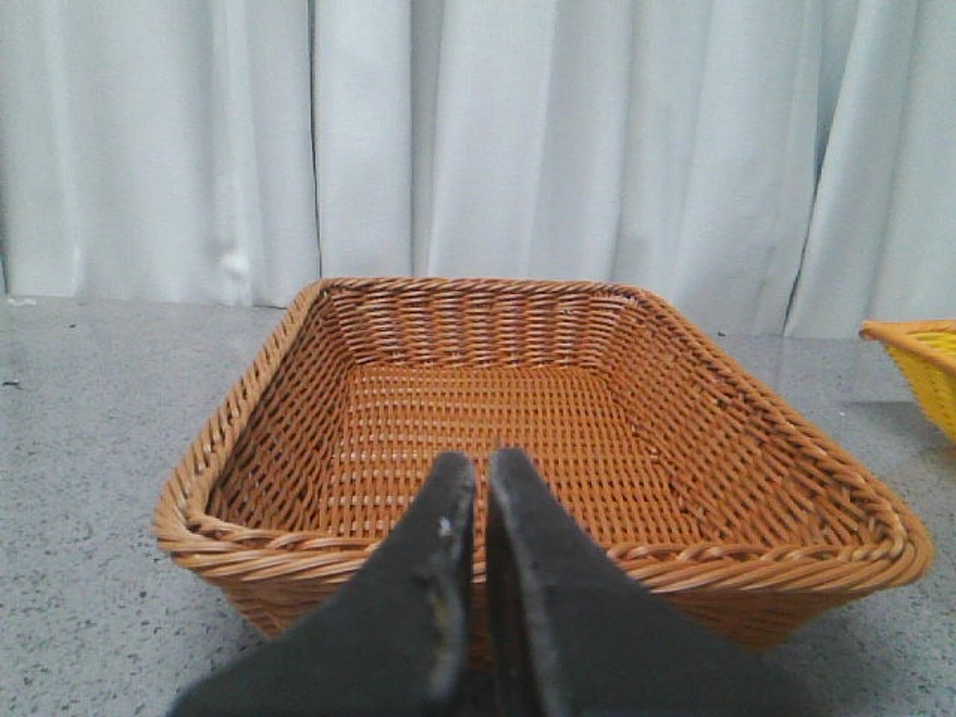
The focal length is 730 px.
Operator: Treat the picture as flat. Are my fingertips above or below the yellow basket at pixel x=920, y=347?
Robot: below
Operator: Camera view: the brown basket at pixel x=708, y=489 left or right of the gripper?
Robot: right
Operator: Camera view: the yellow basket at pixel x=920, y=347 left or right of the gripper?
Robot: right
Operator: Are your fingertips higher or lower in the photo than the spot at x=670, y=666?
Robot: higher
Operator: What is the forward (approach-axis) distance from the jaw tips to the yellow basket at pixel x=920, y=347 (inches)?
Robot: 12.0 in
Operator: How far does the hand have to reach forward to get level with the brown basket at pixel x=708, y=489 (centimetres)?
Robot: 19.3 cm
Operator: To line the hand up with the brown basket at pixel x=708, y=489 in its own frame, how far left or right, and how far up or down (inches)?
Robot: right: 4.3 in, down: 4.6 in
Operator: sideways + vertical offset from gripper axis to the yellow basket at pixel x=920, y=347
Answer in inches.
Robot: right: 10.4 in, down: 3.6 in
